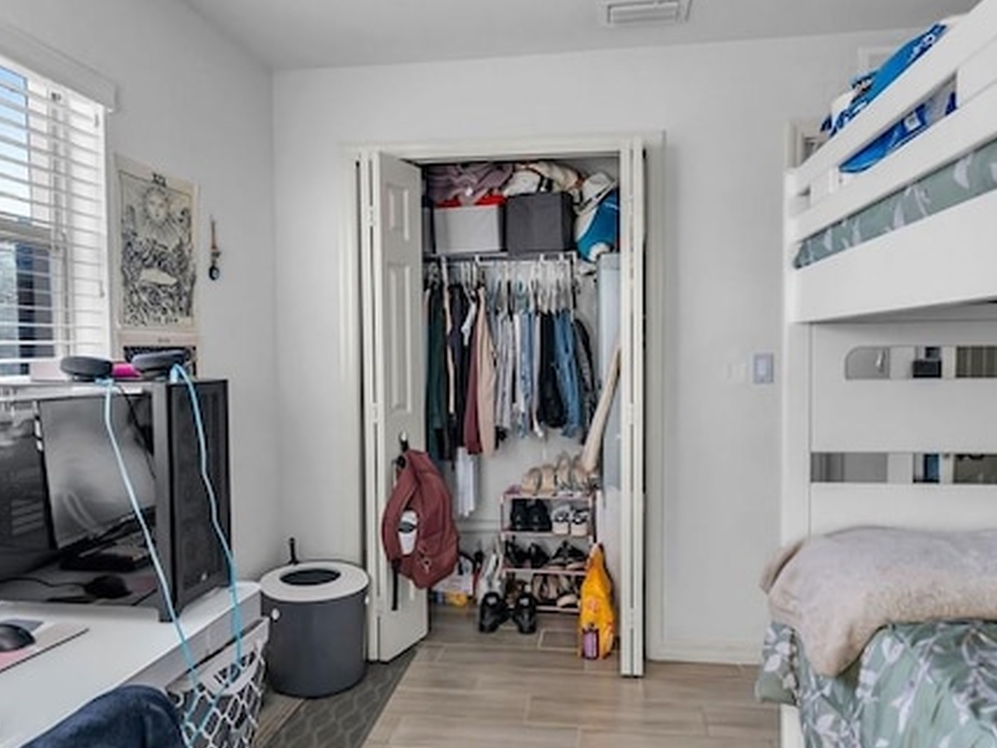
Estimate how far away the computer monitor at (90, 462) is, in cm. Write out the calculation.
Opposite edges: (76, 395), (95, 537)
Real size ≈ 32.0 cm
Size in pixels = √((95 - 76)² + (537 - 395)²) = 143 px
Focal length ≈ 680 px
Distance from the camera = focal length × real size / size in pixels = 680 × 32.0 / 143 = 152.2 cm
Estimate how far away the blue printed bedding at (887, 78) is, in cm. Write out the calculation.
Opposite edges: (954, 20), (841, 171)
Real size ≈ 39.4 cm
Size in pixels = √((954 - 841)² + (171 - 20)²) = 189 px
Distance from the camera = focal length × real size / size in pixels = 680 × 39.4 / 189 = 141.8 cm
